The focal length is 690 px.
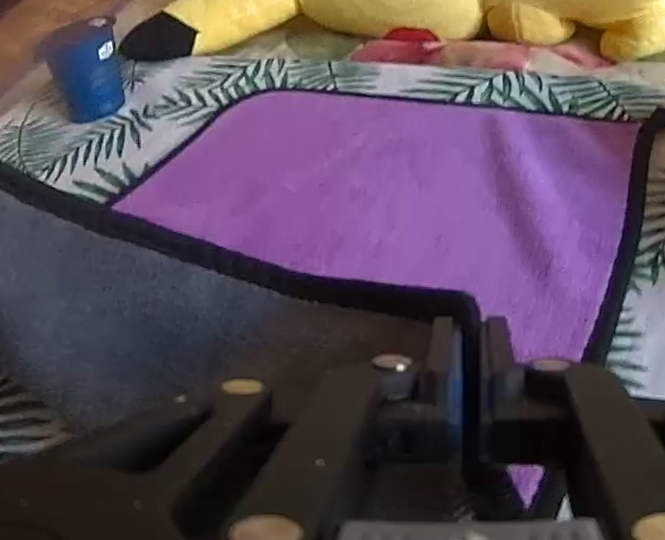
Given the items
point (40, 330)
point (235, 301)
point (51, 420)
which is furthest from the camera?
point (51, 420)

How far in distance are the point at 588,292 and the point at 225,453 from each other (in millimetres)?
228

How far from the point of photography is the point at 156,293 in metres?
0.187

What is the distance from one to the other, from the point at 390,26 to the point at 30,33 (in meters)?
0.431

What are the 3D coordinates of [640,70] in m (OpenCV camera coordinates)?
(0.235, -0.152, 0.475)

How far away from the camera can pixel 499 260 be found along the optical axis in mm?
299

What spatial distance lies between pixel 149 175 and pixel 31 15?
466 mm

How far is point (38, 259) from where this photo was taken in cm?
21.2

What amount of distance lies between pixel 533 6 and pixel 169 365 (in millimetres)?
446

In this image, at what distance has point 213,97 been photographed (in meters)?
0.498

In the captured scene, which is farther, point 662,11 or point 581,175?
point 662,11

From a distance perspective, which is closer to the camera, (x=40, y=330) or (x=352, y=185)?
(x=40, y=330)

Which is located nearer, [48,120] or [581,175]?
[581,175]

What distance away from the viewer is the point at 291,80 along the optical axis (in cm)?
49.9

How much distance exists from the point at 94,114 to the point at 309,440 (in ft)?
1.603

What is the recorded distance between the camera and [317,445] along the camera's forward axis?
76 millimetres

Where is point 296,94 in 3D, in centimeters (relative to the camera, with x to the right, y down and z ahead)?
(-2.7, -12.1, 46.9)

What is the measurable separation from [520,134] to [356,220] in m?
0.112

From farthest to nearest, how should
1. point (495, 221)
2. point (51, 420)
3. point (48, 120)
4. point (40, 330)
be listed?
point (48, 120)
point (495, 221)
point (51, 420)
point (40, 330)

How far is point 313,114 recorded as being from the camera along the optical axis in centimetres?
44.0

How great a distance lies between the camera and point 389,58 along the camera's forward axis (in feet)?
1.755

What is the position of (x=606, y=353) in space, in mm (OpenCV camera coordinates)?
(103, 34, 248)

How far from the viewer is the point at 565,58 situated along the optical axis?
0.500 meters
